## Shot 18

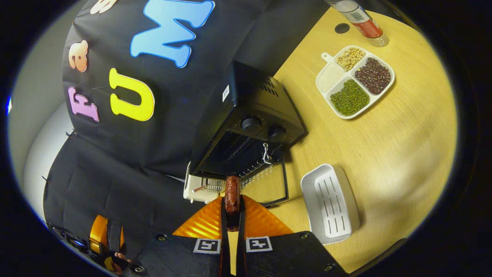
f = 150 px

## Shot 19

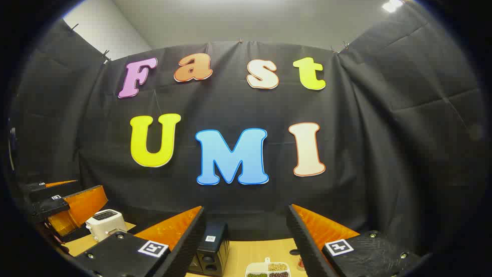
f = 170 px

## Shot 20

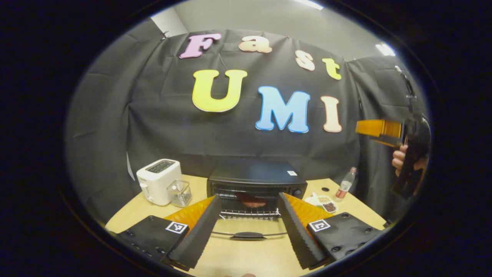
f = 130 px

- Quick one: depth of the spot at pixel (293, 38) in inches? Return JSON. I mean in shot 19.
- {"answer_in": 65.9}
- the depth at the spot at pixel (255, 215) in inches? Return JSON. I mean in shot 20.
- {"answer_in": 15.7}
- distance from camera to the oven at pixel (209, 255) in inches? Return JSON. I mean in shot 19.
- {"answer_in": 13.5}
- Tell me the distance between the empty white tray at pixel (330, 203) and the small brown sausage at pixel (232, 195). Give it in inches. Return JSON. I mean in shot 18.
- {"answer_in": 7.8}
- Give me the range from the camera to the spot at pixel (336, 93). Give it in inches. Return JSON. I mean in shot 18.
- {"answer_in": 9.8}
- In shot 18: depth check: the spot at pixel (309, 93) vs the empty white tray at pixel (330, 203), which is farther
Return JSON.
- {"answer": "spot at pixel (309, 93)"}
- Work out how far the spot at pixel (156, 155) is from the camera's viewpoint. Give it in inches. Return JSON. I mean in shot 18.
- {"answer_in": 33.9}
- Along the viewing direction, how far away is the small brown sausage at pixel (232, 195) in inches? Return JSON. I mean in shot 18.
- {"answer_in": 4.5}
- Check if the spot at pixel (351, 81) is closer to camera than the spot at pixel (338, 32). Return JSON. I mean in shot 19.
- {"answer": true}
